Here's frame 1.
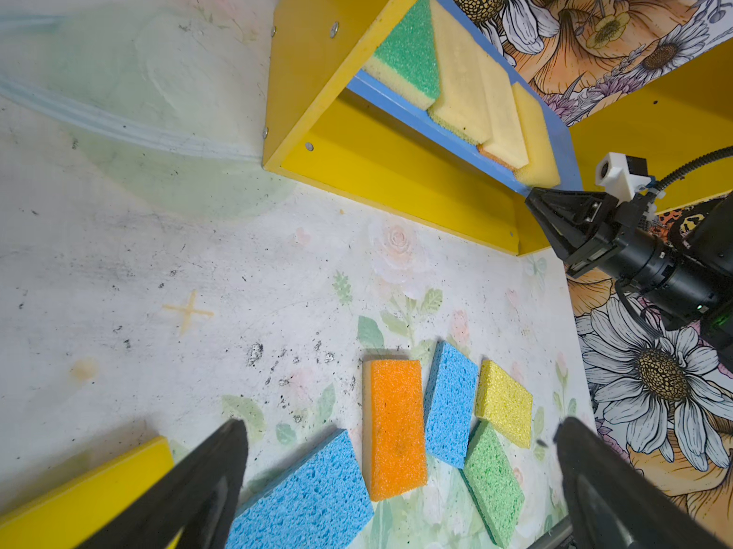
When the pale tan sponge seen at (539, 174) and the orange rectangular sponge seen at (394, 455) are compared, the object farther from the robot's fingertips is the pale tan sponge.
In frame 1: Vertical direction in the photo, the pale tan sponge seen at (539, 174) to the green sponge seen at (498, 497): down.
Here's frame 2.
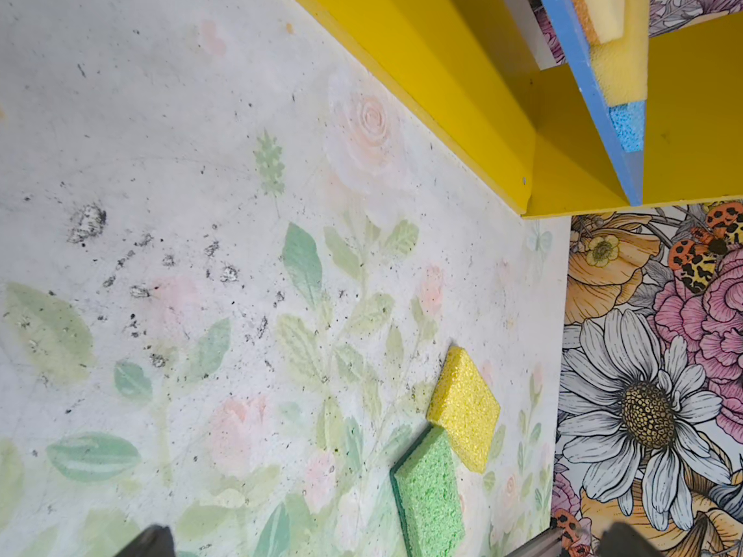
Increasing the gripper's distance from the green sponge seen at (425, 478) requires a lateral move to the left.
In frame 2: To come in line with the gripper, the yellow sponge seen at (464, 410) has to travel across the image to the left.
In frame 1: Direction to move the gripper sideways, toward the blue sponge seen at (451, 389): right.
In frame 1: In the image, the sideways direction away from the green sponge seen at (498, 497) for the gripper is left.
